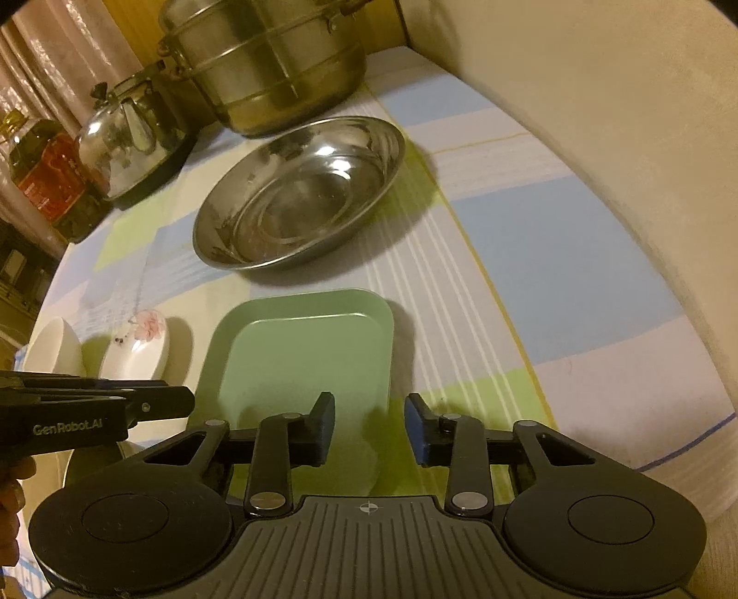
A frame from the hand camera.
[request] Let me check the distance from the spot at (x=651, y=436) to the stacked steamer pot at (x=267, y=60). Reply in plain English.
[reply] About 20.4 inches.
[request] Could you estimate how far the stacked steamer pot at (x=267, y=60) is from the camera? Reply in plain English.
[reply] Maybe 13.0 inches.
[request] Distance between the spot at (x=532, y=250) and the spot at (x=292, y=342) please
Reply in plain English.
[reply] About 6.9 inches apart.
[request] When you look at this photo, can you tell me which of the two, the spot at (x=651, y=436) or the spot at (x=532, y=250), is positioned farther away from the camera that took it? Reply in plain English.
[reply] The spot at (x=532, y=250), it's more distant.
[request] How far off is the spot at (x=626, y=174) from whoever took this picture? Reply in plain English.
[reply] Estimated at 7.1 inches.
